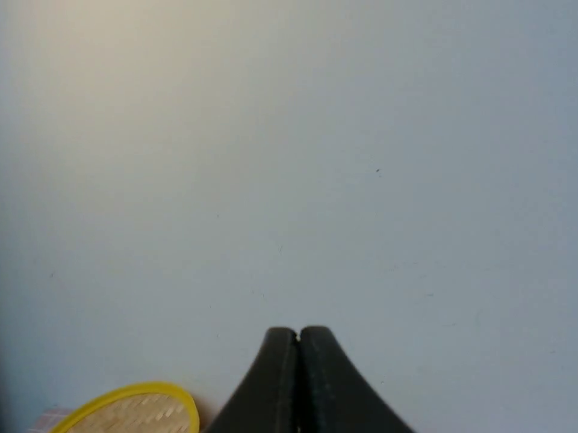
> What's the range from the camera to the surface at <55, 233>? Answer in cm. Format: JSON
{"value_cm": 100.4}
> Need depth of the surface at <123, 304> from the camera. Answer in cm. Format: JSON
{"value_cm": 95.5}
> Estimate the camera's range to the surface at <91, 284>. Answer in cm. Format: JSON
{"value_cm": 98.6}
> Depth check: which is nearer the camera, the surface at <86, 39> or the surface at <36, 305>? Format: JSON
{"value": "surface at <86, 39>"}
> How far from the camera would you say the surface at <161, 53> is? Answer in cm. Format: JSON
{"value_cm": 80.4}
